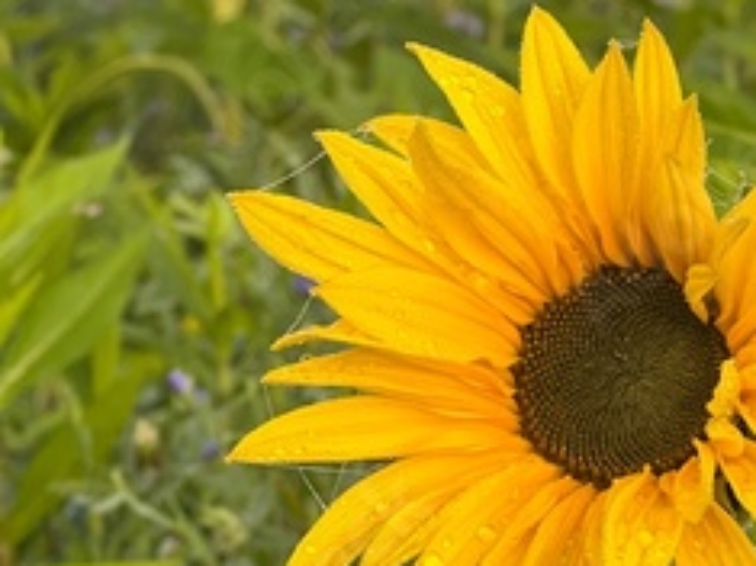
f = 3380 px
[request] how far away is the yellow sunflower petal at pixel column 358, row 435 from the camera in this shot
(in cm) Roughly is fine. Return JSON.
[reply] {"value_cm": 69}
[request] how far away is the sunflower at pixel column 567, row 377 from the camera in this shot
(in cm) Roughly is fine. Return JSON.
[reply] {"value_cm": 70}
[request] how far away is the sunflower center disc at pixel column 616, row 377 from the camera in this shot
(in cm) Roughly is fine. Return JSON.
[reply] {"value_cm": 69}
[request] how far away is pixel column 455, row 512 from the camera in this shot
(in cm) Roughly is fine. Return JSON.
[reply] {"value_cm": 68}
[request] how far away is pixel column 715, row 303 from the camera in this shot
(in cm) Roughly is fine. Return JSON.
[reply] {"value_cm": 69}
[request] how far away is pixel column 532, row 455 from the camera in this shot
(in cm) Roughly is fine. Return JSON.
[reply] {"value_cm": 69}
